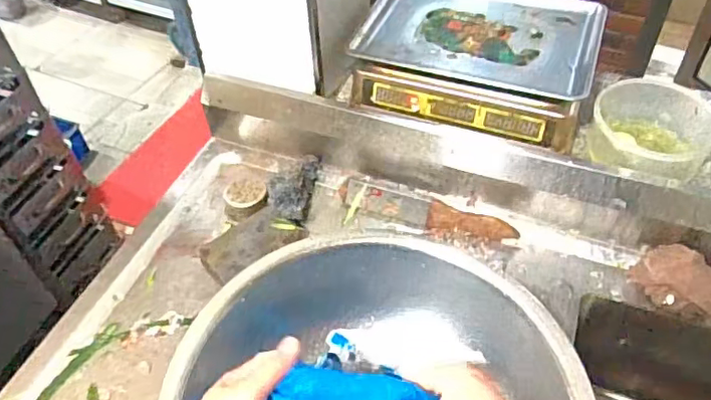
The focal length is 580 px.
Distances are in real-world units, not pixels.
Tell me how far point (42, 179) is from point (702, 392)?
4.843 ft

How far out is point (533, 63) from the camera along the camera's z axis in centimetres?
79.1

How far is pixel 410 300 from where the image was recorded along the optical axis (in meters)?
0.667

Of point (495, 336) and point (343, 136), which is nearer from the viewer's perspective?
point (495, 336)

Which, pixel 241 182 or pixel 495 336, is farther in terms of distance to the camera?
pixel 241 182

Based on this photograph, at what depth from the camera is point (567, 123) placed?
772 millimetres

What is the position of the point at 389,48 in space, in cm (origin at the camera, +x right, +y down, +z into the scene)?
(4.9, -21.7, 82.6)

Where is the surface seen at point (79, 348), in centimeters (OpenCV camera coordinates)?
(-34.3, 18.4, 75.2)

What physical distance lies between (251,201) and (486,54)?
399mm

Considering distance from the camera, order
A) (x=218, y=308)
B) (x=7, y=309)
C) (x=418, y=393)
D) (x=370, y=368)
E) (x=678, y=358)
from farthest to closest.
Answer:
(x=7, y=309) > (x=678, y=358) > (x=370, y=368) > (x=218, y=308) > (x=418, y=393)

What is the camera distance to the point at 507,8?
2.920 feet

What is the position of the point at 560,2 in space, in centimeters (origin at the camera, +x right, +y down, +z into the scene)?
(31.9, -30.6, 87.8)

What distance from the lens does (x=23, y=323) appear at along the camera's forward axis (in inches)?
55.43

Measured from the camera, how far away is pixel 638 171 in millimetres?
762

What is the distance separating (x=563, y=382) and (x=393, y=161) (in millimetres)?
418

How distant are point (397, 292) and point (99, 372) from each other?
37.7 cm

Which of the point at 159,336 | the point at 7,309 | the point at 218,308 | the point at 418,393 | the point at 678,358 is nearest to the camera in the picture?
the point at 418,393

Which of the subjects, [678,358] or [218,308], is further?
[678,358]

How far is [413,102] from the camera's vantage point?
831mm

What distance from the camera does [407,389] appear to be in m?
0.474

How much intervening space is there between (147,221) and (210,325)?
14.50 inches

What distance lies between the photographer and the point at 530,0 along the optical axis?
900 millimetres

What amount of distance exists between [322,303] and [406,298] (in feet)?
0.315
